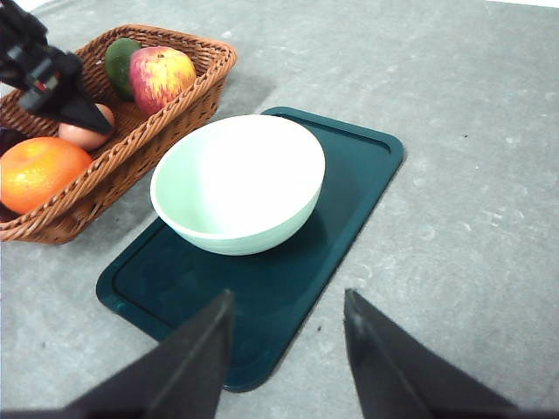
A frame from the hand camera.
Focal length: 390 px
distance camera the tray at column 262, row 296 I'd say 29.7 centimetres.
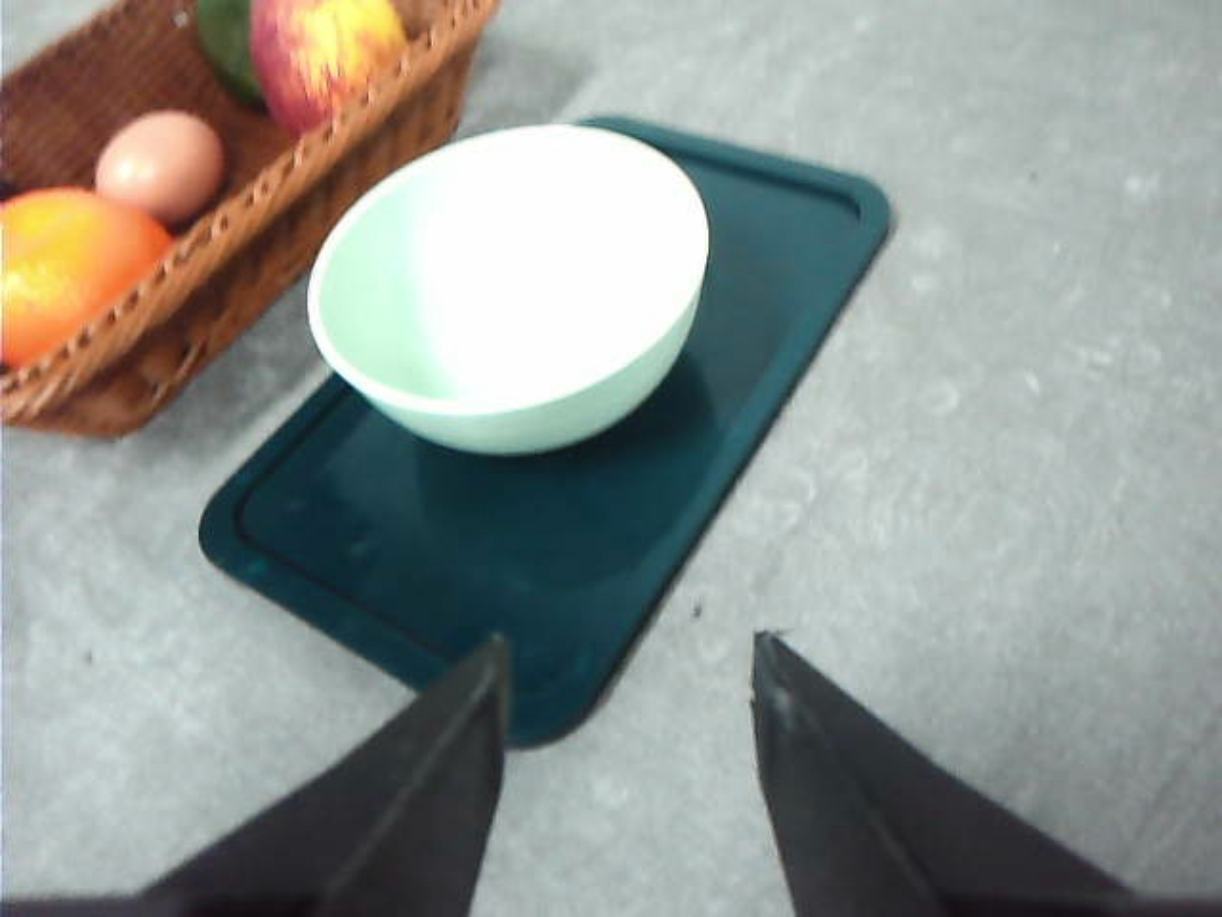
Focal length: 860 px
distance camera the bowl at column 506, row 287 I'd say 34.2 centimetres.
